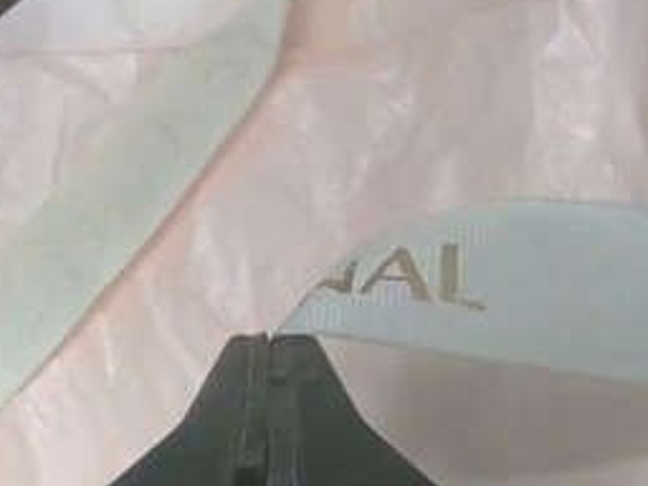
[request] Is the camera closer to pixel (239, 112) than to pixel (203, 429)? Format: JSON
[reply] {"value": false}
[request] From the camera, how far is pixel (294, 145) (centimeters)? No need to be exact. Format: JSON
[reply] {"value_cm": 22}
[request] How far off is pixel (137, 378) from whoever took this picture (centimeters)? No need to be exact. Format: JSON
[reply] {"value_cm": 22}
